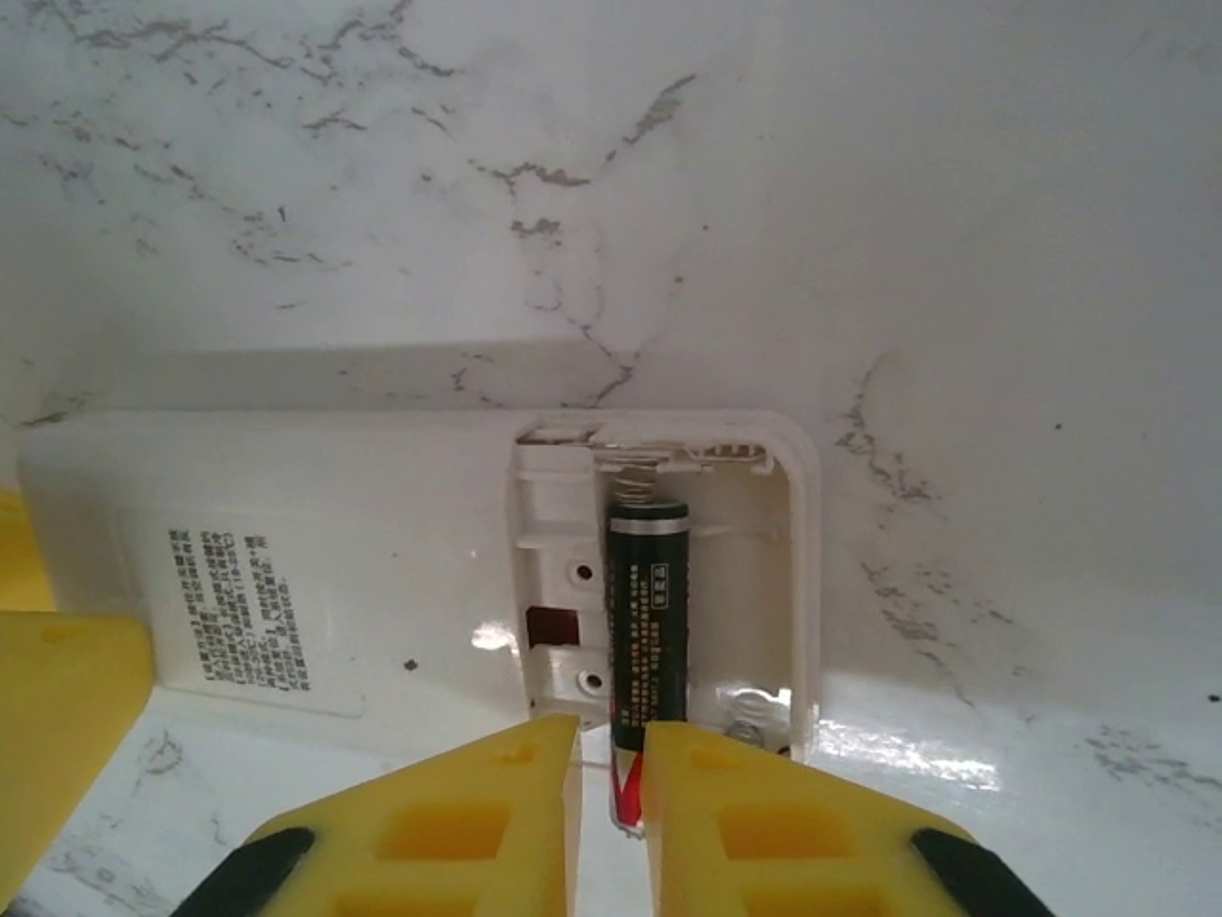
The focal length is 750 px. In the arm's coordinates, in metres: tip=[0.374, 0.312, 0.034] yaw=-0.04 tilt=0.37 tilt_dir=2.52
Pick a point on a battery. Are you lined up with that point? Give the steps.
Battery: at (646, 533)
Where the gripper would land: (628, 730)
Gap right in the picture ≈ 0.002 m
Gap up in the picture ≈ 0.027 m
Picture right, in the arm's axes = (cos(yaw), sin(yaw)) = (cos(-0.04), sin(-0.04)) = (0.999, -0.040)
Picture up, in the arm's axes = (-sin(yaw), cos(yaw)) = (0.040, 0.999)
Move = gap right × picture right + gap up × picture up = 0.002 × (0.999, -0.040) + 0.027 × (0.040, 0.999) = (0.003, 0.027) m
Target = tip + move = (0.374, 0.312) + (0.003, 0.027) = (0.377, 0.339) m
Length of the move = √(0.003² + 0.027²) = 0.027 m
Lined up (within 0.02 m)? 0.027 ≥ 0.02, so no
